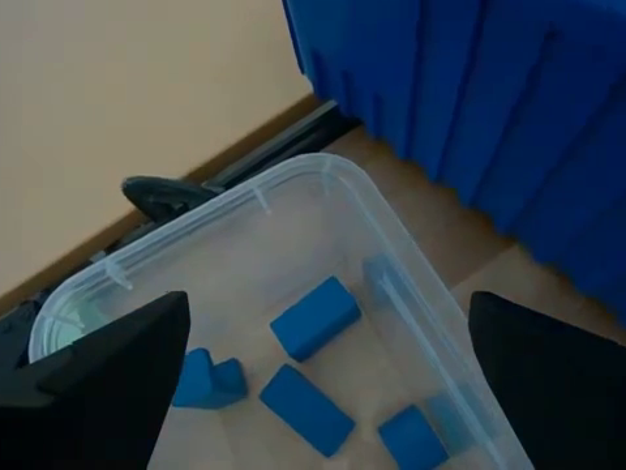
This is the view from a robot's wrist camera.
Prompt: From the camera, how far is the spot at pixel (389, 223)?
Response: 194 millimeters

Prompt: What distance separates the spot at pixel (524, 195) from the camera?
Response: 245 millimeters

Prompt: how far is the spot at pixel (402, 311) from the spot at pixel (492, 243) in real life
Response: 157 millimeters

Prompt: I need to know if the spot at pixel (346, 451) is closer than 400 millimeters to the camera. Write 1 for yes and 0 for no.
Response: 1

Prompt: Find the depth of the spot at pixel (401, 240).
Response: 191 millimeters

